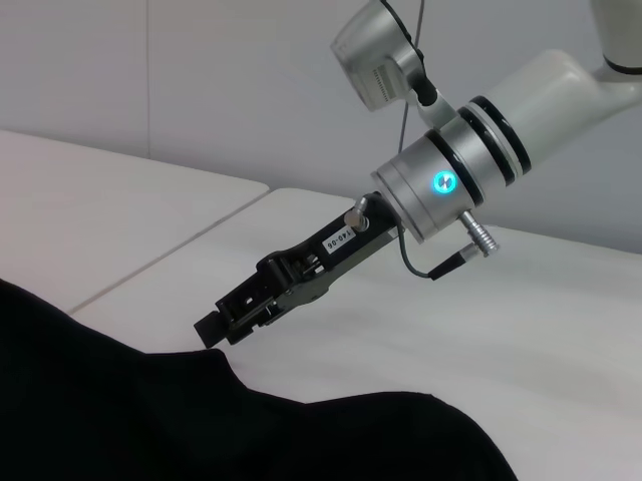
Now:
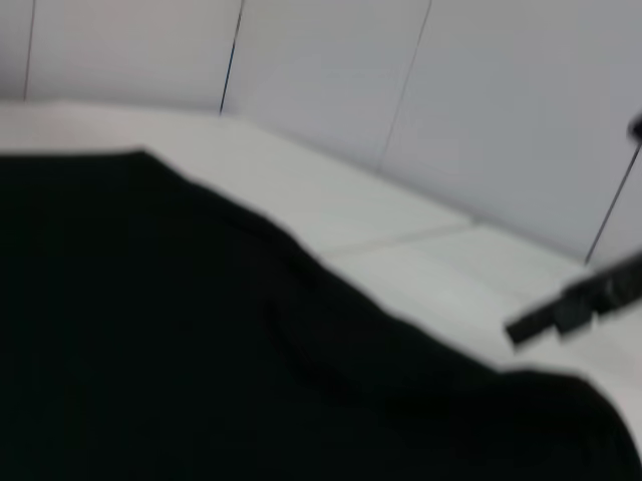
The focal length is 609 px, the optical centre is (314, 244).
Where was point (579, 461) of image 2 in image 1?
out of view
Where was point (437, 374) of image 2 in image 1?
[257, 456]
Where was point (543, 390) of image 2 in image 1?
[388, 423]
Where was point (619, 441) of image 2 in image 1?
[489, 460]
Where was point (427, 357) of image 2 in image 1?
[240, 431]
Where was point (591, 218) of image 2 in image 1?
[385, 156]
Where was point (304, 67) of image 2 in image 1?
[18, 51]
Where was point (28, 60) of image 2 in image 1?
out of view
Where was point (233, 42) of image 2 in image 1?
out of view
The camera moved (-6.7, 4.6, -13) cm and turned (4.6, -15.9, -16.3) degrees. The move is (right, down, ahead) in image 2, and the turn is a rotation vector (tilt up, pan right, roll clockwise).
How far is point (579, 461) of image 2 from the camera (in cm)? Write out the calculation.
Match in image 1: out of view, so can't triangulate
Estimated depth ~ 41.0 cm
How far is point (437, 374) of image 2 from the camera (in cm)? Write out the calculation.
Match in image 1: (257, 456)
Lens distortion: small
With the camera's turn undone = (257, 456) rotated by (-4.6, 15.9, 16.3) degrees = (359, 511)
Disparity in y = 511 - 374 = 137 px
Pixels from centre = 511 - 244 = 267 px
Depth = (focal length * move down - pixels from centre * move ahead) / disparity = (609 * 4.6 - 267 * (-13)) / 137 = (2801.4 - (-3471)) / 137 = 6272.4 / 137 = 45.8 cm
